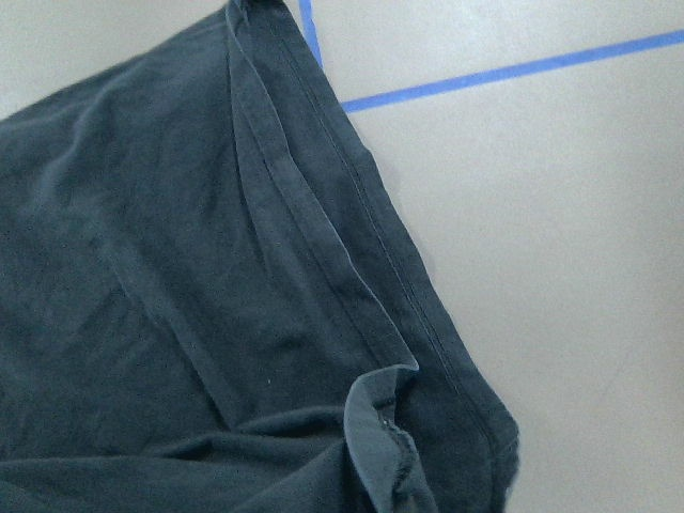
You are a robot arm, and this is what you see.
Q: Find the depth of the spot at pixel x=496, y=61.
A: Roughly 37cm.
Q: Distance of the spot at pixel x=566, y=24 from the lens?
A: Roughly 37cm.
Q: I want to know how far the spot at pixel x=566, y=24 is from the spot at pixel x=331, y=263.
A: Roughly 25cm.
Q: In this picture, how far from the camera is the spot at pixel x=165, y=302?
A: Roughly 35cm.
